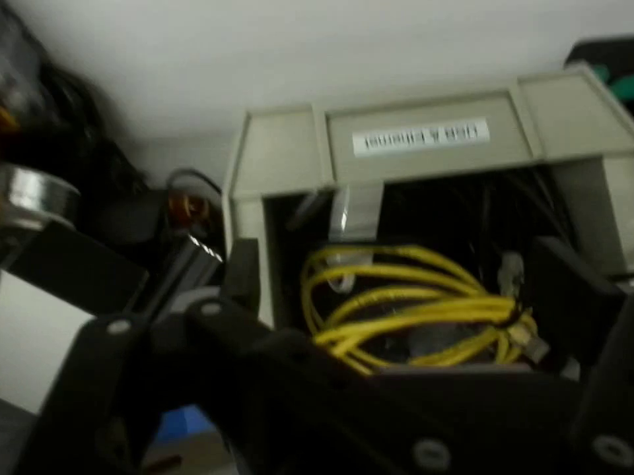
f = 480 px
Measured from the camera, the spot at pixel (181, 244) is 333 millimeters away.
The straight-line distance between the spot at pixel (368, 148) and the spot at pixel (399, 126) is 21 millimeters.
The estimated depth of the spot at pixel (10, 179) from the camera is 269 millimeters.
